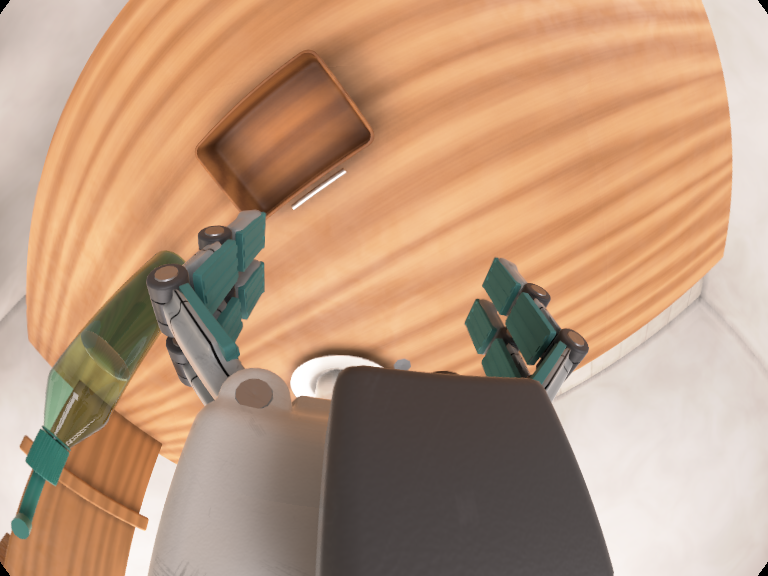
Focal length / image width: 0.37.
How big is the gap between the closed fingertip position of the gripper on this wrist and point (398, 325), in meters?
0.231

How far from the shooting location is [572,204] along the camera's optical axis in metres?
0.282

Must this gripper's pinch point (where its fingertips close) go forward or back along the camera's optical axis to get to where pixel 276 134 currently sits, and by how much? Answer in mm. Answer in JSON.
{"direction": "forward", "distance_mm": 80}

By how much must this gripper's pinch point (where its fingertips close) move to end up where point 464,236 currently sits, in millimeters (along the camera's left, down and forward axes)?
(-94, -49, 155)

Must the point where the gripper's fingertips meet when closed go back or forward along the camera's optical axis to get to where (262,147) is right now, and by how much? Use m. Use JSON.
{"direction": "forward", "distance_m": 0.085}

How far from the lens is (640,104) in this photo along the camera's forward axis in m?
0.199

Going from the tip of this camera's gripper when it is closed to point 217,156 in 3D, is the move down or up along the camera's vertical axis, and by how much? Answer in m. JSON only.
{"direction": "up", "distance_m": 0.123}

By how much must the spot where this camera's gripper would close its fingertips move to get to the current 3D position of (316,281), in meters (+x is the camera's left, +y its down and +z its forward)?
(0.075, 0.000, 0.179)

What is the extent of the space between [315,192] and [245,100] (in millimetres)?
106

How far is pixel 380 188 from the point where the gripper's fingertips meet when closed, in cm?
15.2

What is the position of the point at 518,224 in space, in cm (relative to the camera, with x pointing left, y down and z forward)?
(-15.5, -7.3, 29.7)

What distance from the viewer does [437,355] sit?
0.409m

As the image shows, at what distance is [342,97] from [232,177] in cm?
13.1

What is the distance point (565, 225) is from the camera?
0.297m

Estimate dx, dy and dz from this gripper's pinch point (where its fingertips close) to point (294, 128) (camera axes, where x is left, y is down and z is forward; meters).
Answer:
(0.079, -0.141, 0.078)

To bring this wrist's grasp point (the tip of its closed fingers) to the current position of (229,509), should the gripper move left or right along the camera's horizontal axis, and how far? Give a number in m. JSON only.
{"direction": "left", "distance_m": 0.019}

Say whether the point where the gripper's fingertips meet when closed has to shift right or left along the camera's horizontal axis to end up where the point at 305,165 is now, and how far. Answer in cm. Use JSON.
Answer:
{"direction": "left", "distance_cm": 7.1}

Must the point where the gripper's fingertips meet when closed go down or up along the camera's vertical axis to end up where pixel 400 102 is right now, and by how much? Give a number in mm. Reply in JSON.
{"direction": "up", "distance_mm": 163}

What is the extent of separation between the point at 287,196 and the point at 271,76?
0.118 metres

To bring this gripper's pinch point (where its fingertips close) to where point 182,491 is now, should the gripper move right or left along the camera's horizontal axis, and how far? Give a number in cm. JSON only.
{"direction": "left", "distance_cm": 2.7}
